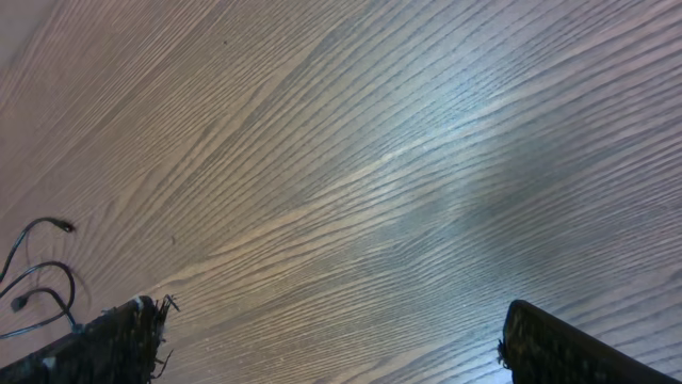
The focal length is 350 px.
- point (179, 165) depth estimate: 383 mm.
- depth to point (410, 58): 282 mm.
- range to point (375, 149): 300 mm.
